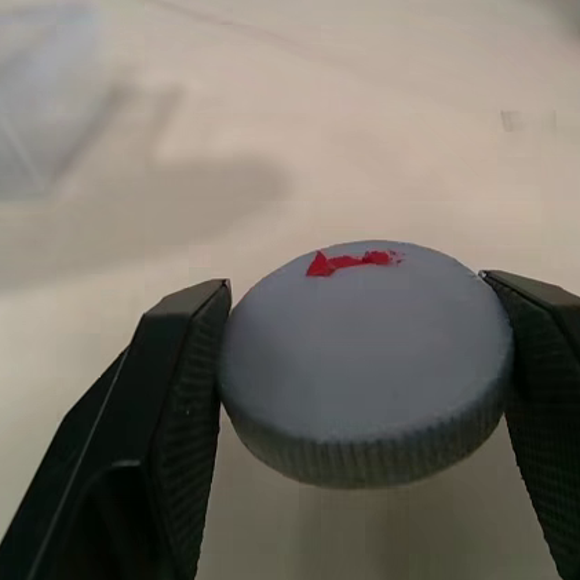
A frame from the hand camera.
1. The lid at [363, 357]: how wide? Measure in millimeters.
43 millimeters
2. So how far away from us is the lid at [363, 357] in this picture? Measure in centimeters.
8 centimeters
